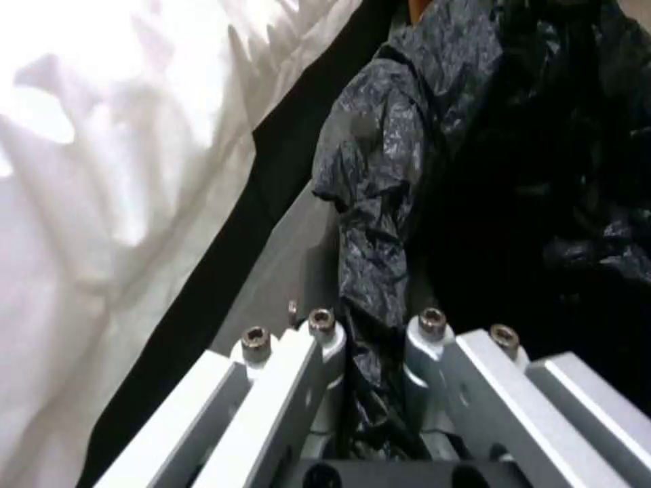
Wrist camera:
**Which is nearest the camera out of point (68, 97) and point (125, 400)?
(1) point (68, 97) (2) point (125, 400)**
(1)

**Report the depth value at point (622, 79).
(1) 326 millimetres (2) 105 millimetres (3) 153 millimetres (4) 223 millimetres**
(3)

**depth of point (387, 157)
(1) 70 millimetres (2) 131 millimetres (3) 38 millimetres (4) 20 millimetres**
(2)

